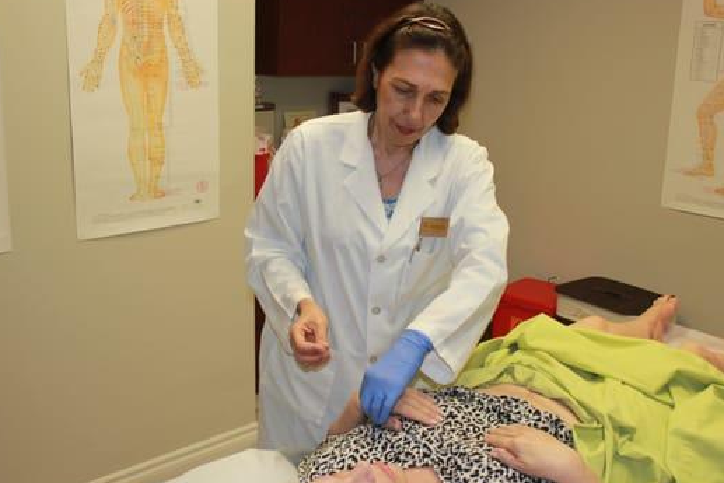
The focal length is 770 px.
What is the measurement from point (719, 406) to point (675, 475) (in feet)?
0.76

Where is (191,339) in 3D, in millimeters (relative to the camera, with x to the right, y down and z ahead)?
(-546, 313, 2478)

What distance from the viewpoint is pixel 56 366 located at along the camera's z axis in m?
2.17

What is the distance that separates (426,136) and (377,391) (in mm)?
645

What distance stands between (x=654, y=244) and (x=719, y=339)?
400mm

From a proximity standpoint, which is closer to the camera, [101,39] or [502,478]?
[502,478]

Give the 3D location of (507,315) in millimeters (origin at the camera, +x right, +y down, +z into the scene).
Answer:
(529, 270, 2816)

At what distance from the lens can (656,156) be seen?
259cm

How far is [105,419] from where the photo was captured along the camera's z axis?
7.63ft

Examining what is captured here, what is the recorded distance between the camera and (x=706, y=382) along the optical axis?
1.68m

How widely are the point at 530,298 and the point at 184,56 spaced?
1421mm

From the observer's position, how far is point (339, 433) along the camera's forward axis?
4.86ft

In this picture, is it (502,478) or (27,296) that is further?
(27,296)

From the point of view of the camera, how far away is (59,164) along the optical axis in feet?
6.78

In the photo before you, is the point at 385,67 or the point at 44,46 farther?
the point at 44,46

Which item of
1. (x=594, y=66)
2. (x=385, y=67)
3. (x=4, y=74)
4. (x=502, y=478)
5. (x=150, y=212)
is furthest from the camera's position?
(x=594, y=66)

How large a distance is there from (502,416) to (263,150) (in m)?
1.60

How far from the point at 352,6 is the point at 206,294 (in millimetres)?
1234

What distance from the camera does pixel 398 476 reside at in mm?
1238

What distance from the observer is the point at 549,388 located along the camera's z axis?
5.25 feet

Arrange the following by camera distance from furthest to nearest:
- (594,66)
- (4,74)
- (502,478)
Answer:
(594,66) > (4,74) > (502,478)

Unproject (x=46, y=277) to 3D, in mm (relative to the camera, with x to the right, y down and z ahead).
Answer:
(-858, 99, 2107)

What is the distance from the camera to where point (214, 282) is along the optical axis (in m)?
2.50
